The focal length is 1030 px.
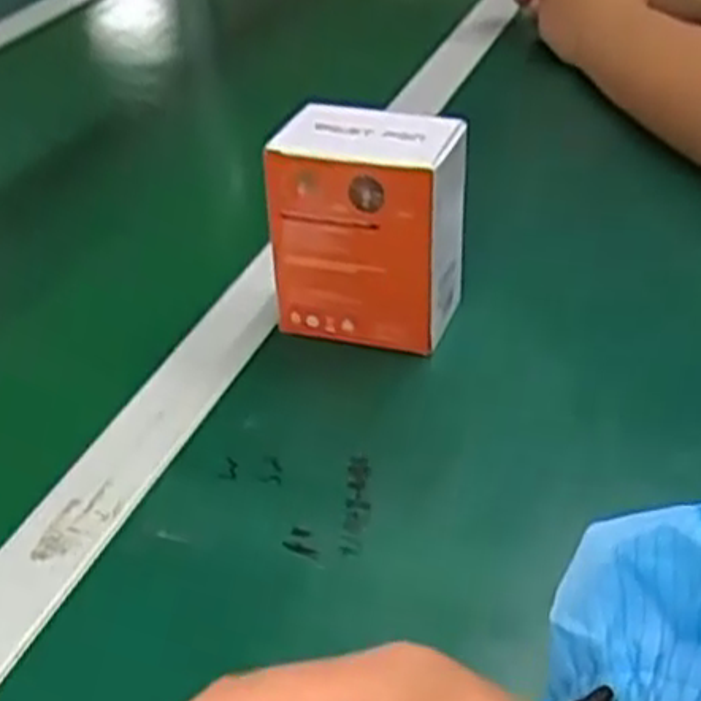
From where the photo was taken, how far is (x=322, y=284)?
55.3cm

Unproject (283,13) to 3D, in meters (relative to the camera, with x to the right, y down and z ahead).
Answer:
(-0.084, -0.416, 1.399)

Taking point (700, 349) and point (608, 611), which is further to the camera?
point (700, 349)

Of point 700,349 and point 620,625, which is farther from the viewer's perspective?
point 700,349

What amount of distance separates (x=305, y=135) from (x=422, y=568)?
0.772 ft

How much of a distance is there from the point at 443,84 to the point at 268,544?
69.0 cm

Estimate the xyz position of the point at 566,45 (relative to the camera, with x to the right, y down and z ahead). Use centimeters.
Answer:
(18.8, -25.8, 94.6)

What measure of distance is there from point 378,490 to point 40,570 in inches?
5.90

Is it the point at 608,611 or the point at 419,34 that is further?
the point at 419,34

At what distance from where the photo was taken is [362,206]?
1.706 feet

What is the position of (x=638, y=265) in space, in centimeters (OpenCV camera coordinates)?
(20.7, -5.8, 75.9)

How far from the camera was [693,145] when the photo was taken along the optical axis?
0.89 metres

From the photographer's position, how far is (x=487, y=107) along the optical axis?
881 millimetres

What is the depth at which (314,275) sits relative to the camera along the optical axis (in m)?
0.55

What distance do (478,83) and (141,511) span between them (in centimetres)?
57.5

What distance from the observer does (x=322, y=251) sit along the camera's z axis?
21.44 inches

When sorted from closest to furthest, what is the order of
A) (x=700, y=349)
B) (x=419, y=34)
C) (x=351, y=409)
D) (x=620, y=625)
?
1. (x=620, y=625)
2. (x=351, y=409)
3. (x=700, y=349)
4. (x=419, y=34)

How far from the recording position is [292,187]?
0.53 meters

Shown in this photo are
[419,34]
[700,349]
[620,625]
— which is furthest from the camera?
[419,34]

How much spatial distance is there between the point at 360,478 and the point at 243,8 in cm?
106.8

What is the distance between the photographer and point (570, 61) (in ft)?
3.14

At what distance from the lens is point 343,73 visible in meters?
1.45

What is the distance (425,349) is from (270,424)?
0.10 meters
